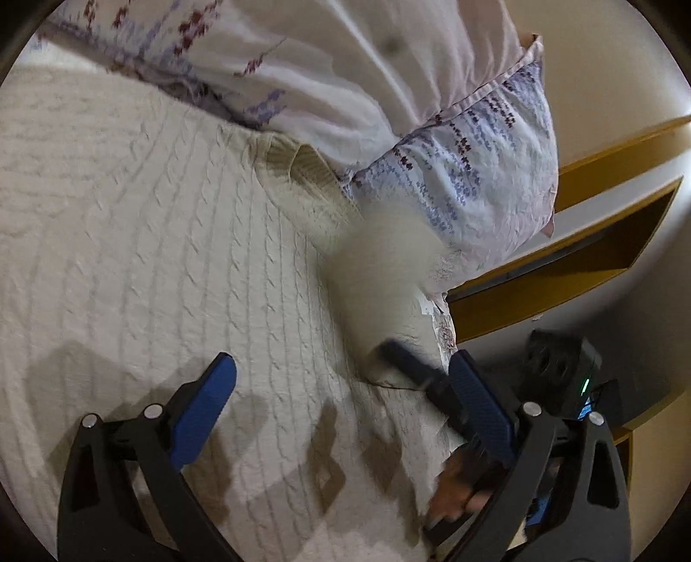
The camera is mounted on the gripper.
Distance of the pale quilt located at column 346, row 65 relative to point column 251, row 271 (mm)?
I get 168mm.
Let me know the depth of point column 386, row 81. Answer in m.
The depth is 0.176m.
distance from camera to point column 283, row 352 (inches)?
About 6.0in from the camera.
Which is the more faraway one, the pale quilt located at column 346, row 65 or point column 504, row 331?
The farther one is point column 504, row 331.
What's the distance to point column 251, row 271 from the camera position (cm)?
That's 15.6cm.
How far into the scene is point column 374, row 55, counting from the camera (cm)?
Maybe 14.8cm.
